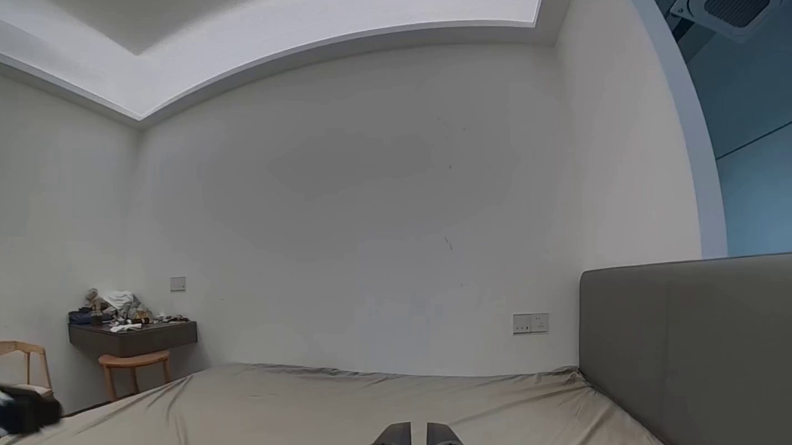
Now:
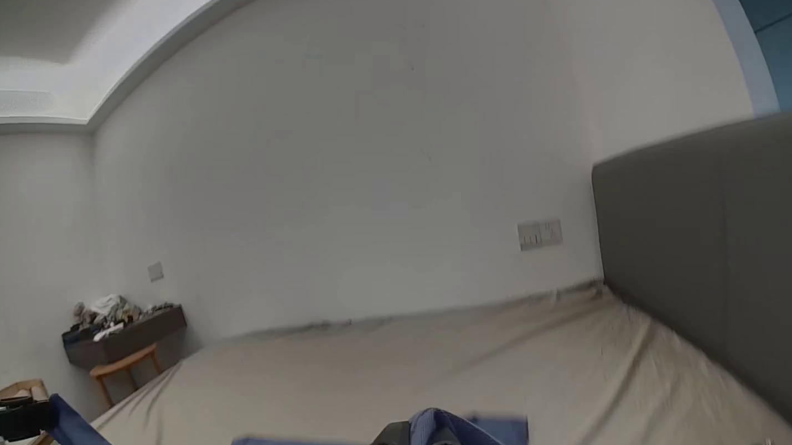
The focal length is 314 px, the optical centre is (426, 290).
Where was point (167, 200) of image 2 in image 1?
[205, 222]
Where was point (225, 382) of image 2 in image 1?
[242, 403]
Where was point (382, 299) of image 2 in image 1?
[388, 358]
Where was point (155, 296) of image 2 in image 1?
[170, 307]
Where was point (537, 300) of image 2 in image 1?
[520, 379]
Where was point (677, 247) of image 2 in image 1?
[635, 348]
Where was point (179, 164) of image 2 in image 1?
[224, 193]
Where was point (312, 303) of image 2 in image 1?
[324, 350]
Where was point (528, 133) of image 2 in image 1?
[534, 238]
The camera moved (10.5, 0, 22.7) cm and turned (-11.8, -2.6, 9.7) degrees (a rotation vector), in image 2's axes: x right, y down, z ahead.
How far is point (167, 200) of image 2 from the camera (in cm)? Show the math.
Match in image 1: (205, 222)
Lens distortion: too large to triangulate
Depth ≈ 138.8 cm
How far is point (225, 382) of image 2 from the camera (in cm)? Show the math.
Match in image 1: (242, 403)
Lens distortion: too large to triangulate
Depth ≈ 94.9 cm
